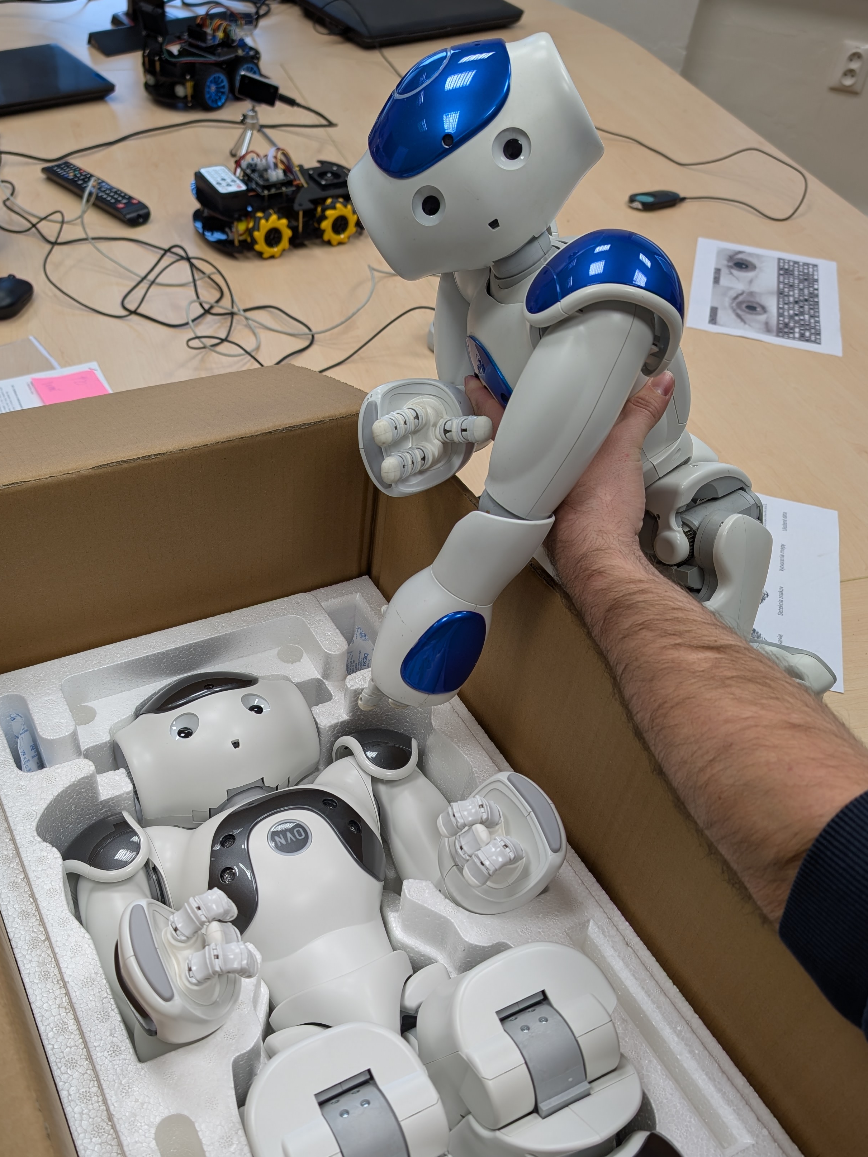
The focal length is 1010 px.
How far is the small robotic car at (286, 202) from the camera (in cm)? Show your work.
Edges: (192, 217), (348, 186)
True span across the line of sight ≈ 22.9 cm
Apparent span = √((348 − 192)² + (217 − 186)²) = 159 px
Distance = focal length × true span ÷ apparent span = 1010 × 22.9 ÷ 159 = 145.5 cm
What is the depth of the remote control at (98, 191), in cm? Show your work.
Edges: (47, 165), (148, 221)
True span across the line of sight ≈ 17.6 cm
Apparent span = √((148 − 47)² + (221 − 165)²) = 115 px
Distance = focal length × true span ÷ apparent span = 1010 × 17.6 ÷ 115 = 154.6 cm
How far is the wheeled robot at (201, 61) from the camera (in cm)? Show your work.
Edges: (141, 60), (259, 59)
True span across the line of sight ≈ 21.2 cm
Apparent span = √((259 − 141)² + (60 − 59)²) = 118 px
Distance = focal length × true span ÷ apparent span = 1010 × 21.2 ÷ 118 = 181.5 cm
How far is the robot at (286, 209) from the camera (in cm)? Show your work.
Edges: (192, 218), (347, 187)
True span across the line of sight ≈ 22.7 cm
Apparent span = √((347 − 192)² + (218 − 187)²) = 158 px
Distance = focal length × true span ÷ apparent span = 1010 × 22.7 ÷ 158 = 145.1 cm
